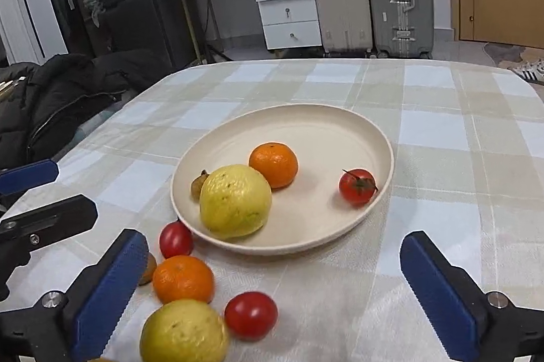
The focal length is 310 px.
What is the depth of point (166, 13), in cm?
238.4
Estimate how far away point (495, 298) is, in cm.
6.2
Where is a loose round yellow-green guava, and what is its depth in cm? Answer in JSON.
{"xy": [183, 340], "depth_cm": 13.8}
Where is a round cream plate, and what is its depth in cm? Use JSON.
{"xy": [366, 124], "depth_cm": 31.3}
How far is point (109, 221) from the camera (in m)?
0.294
